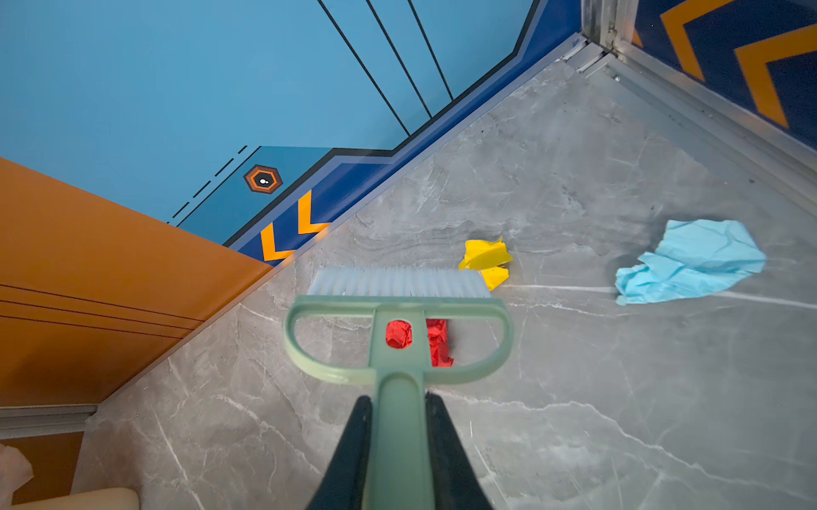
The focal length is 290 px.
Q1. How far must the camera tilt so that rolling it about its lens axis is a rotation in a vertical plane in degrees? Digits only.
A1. 55

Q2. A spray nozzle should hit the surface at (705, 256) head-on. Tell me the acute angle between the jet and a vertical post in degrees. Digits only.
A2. 18

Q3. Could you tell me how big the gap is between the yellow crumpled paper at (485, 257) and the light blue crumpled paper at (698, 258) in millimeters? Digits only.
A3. 83

